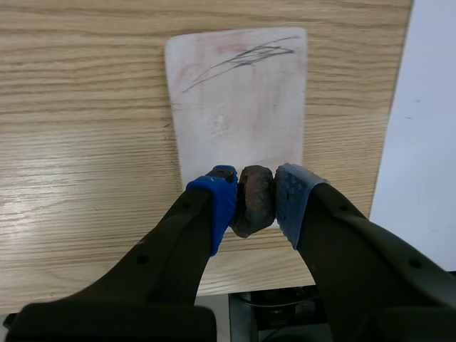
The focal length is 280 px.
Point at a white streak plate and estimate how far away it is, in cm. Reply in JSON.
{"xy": [239, 115], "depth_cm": 12.1}
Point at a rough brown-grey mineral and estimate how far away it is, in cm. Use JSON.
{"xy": [253, 206], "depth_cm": 12.7}
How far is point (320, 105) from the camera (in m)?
0.14
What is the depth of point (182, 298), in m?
0.09
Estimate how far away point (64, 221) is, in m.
0.15
